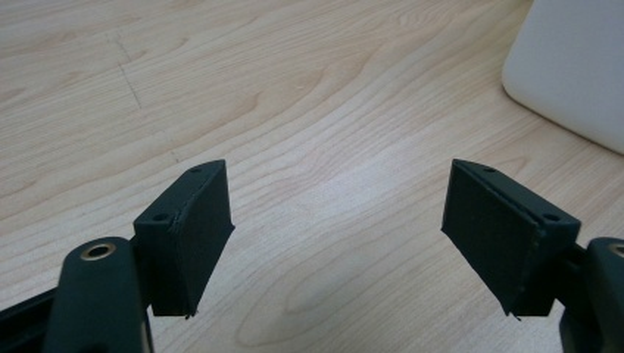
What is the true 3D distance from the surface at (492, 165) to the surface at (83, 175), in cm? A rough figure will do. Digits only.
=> 22
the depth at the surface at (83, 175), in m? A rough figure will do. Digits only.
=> 0.17
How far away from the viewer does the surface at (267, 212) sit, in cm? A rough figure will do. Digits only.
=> 16
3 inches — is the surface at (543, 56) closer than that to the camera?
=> no
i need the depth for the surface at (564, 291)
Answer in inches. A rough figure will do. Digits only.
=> 3
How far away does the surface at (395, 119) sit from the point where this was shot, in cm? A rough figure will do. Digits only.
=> 20
